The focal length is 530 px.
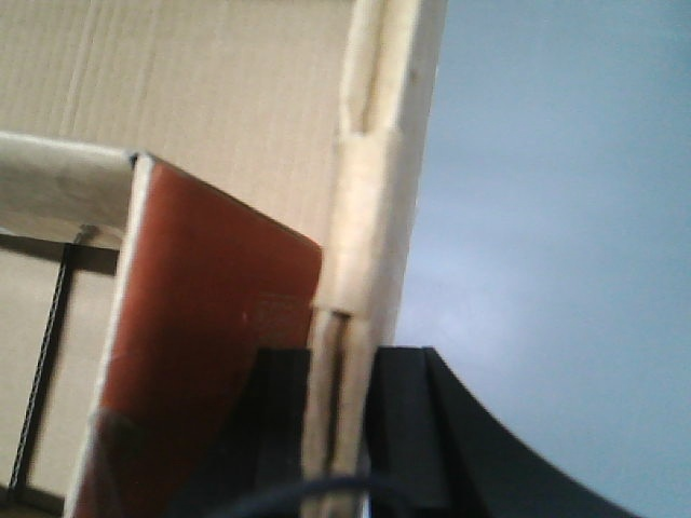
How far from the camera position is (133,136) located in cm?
29.1

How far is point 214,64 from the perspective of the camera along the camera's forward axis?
0.288 m

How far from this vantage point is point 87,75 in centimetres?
30.1

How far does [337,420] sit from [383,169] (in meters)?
0.041

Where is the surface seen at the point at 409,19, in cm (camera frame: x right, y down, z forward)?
(1.1, -3.9, 9.4)

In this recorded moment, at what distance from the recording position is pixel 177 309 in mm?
117

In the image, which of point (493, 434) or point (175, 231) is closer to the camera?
point (493, 434)

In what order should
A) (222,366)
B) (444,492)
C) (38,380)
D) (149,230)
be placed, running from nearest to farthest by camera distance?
(444,492)
(149,230)
(222,366)
(38,380)

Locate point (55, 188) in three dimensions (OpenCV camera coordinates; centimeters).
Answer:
(-7.5, -1.4, 13.9)

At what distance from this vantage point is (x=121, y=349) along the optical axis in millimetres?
107

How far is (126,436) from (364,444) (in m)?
0.052

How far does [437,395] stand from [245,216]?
0.071 metres

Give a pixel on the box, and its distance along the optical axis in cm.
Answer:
(217,97), 28.5 cm

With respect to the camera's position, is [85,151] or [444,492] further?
[85,151]

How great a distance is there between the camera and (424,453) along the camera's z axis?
80 mm

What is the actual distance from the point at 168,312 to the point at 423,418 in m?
0.059

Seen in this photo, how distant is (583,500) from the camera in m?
0.064

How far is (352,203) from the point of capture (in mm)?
89
